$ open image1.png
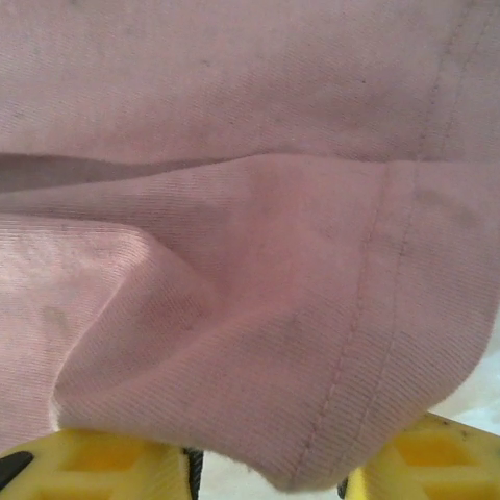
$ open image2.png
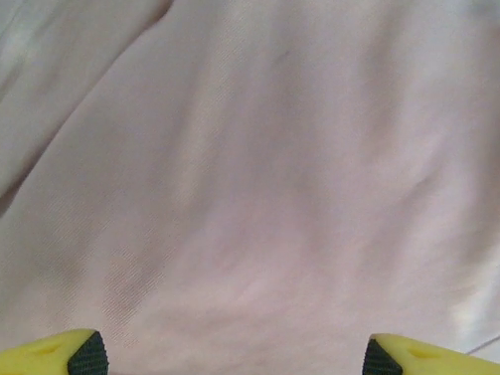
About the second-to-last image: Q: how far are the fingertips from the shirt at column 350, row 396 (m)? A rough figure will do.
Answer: 0.04 m.
